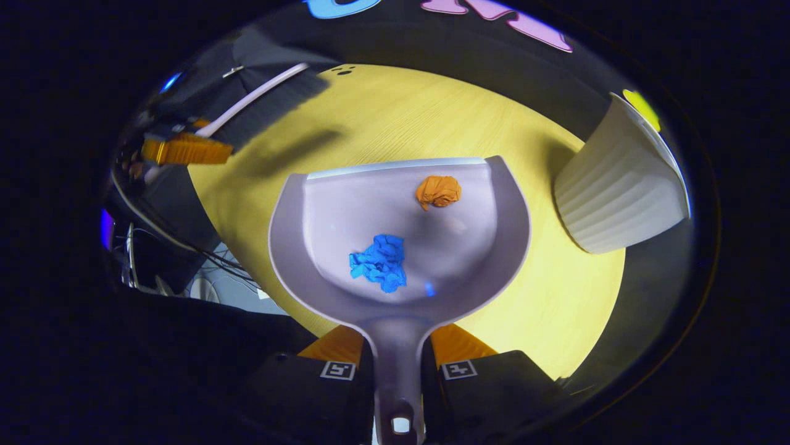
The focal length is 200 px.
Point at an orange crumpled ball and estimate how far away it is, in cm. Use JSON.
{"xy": [438, 190], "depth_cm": 15.7}
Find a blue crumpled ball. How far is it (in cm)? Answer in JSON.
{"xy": [379, 262], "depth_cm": 15.4}
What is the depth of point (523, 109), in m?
0.274
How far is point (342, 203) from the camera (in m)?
0.171
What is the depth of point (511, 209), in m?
0.135
